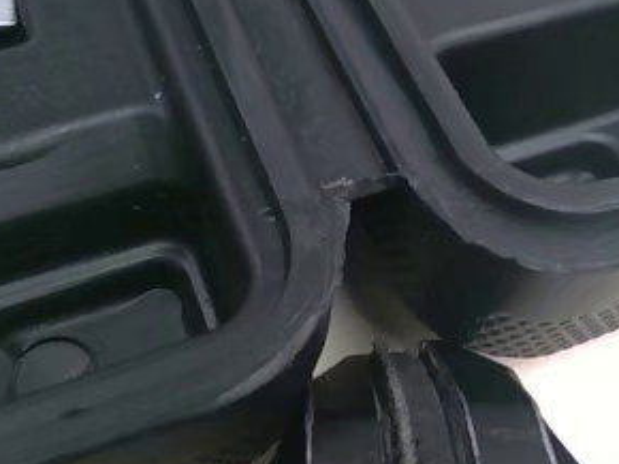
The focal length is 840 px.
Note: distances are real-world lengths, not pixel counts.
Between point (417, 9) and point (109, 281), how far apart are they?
0.161 ft

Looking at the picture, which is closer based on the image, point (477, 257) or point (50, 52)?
point (477, 257)

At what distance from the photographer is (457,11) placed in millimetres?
101

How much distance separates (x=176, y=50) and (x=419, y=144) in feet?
0.098

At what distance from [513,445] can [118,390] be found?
0.032 m

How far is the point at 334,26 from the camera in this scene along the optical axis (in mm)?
92

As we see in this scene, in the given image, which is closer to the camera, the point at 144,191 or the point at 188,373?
the point at 188,373

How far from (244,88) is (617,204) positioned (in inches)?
1.53

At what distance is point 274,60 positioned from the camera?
0.090 m

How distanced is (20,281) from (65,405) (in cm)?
3.9

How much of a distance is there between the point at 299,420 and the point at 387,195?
26 mm

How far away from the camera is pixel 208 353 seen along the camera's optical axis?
70mm

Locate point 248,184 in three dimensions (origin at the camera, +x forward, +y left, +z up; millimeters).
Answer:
(82, 6, 4)

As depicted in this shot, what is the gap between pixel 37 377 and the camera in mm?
97

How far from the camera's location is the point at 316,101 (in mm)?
87

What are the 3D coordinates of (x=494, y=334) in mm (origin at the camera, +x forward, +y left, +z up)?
(92, -21, -12)

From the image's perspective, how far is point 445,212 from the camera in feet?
0.258

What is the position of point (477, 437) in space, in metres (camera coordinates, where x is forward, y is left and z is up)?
(0.068, -0.014, -0.017)

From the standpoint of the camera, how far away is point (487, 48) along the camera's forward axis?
0.100 m

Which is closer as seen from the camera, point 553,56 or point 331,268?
point 331,268

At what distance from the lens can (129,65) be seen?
0.102 metres
